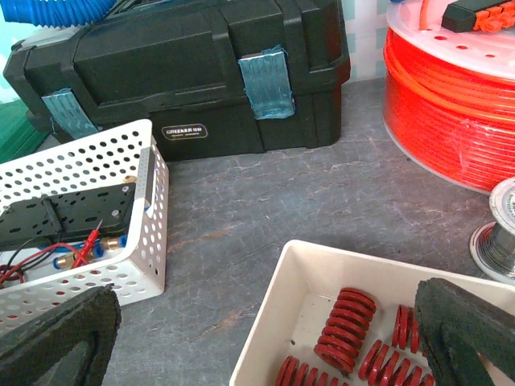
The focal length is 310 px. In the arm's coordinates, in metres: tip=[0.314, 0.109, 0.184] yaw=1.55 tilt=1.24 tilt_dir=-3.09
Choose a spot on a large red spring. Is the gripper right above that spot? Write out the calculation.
Large red spring: at (340, 341)
Going straight down, the gripper lands: below the image
Offset right in the image ≈ 0.026 m
Offset up in the image ≈ 0.032 m
Image right, in the arm's axes = (cos(yaw), sin(yaw)) = (cos(1.55), sin(1.55)) = (0.021, 1.000)
Image up, in the arm's axes = (-sin(yaw), cos(yaw)) = (-1.000, 0.021)
Move = offset right × image right + offset up × image up = 0.026 × (0.021, 1.000) + 0.032 × (-1.000, 0.021) = (-0.031, 0.027) m
Target = tip + move = (0.314, 0.109) + (-0.031, 0.027) = (0.283, 0.136) m
Distance to move = √((-0.031)² + 0.027²) = 0.041 m
Lined up (within 0.02 m)? 0.041 ≥ 0.02, so no
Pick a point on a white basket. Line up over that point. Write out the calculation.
White basket: at (95, 161)
Going straight down, the gripper lands: below the image
Offset right in the image ≈ -0.248 m
Offset up in the image ≈ 0.266 m
Image right, in the arm's axes = (cos(yaw), sin(yaw)) = (cos(1.55), sin(1.55)) = (0.021, 1.000)
Image up, in the arm's axes = (-sin(yaw), cos(yaw)) = (-1.000, 0.021)
Move = offset right × image right + offset up × image up = -0.248 × (0.021, 1.000) + 0.266 × (-1.000, 0.021) = (-0.271, -0.242) m
Target = tip + move = (0.314, 0.109) + (-0.271, -0.242) = (0.043, -0.133) m
Distance to move = √((-0.271)² + (-0.242)²) = 0.363 m
Already lined up (within 0.02 m)? 0.363 ≥ 0.02, so no
